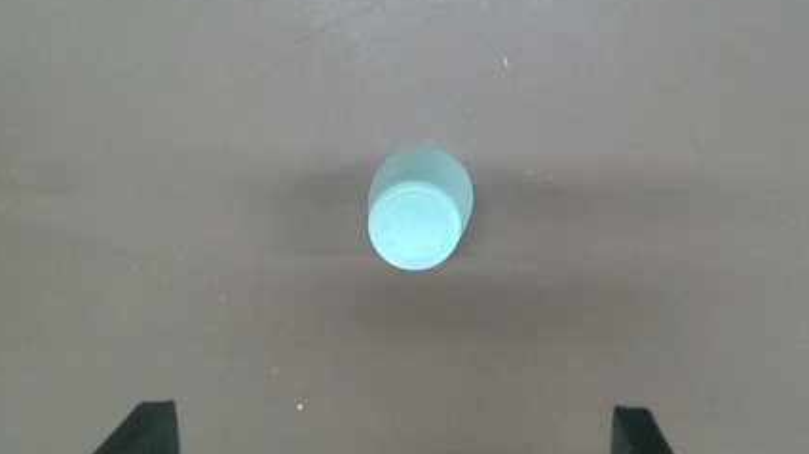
How far forward along the approach axis does the pale mint cup sit relative to the gripper's fingertips? No need to be exact. Answer "absent" if you can't see it.

about 11 inches

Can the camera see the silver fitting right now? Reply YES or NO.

NO

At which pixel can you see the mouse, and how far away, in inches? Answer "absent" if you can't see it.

absent

